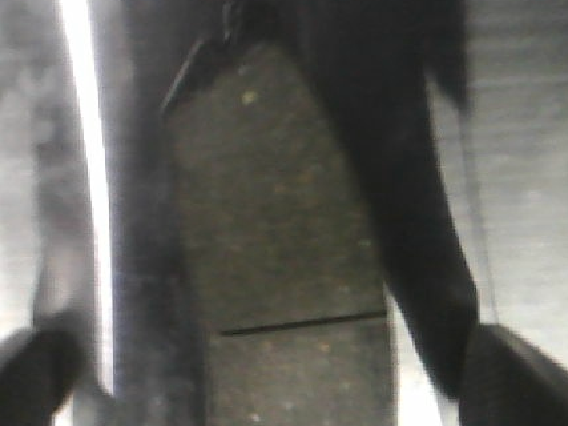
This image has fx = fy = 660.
Q: Taking 9.3 cm as the threshold, is the point at (353, 384) beyond it from the camera? Return a boolean.
A: True
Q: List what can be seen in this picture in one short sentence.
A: A dark speckled piece with a thin dark line across it, glossy black material around it, a greyish streaked surface, and two dark gripper tips at the bottom corners.
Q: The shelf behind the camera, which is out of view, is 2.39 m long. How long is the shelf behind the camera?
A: The shelf behind the camera is 2.39 m long.
Q: Camera distance of the point near (555, 76)? [cm] Just the number.
A: 12.8
Q: Estimate how far from the lens the point at (32, 24) is. [cm] Just the number.
A: 10.3
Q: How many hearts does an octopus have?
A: Three hearts
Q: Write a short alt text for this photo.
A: Blurry close-up from a gripper camera of a dark speckled piece framed by glossy black material on a grey surface.
Q: If I'm looking through this camera, how far away is the point at (9, 141)? [cm] Just the number.
A: 11.4
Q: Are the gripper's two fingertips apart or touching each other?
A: Apart
